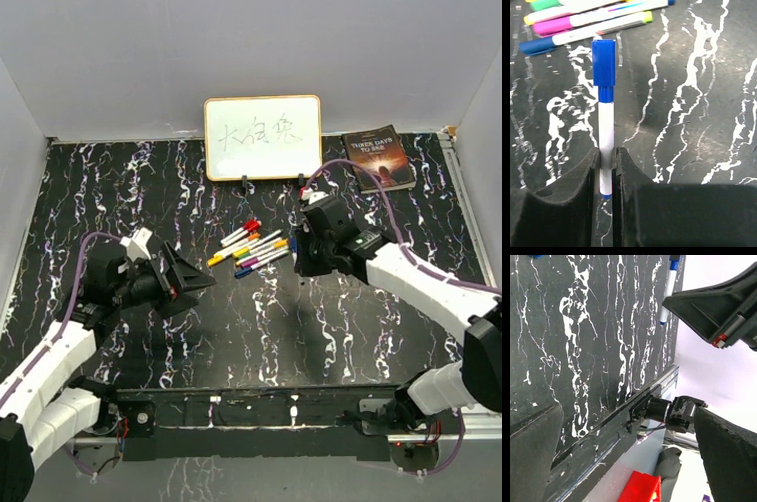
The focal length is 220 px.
Camera-to-point at 660,193 range?

~0.034 m.

the depth at the blue pen at 606,123?

~0.133 m.

How far is it from the blue pen at 606,123 over to the point at 660,193?

~0.102 m.

Which is the closer of the two, the point at 612,79 or the point at 684,180?

The point at 612,79.

What's the range from the camera to the point at 656,80?

~0.228 m.

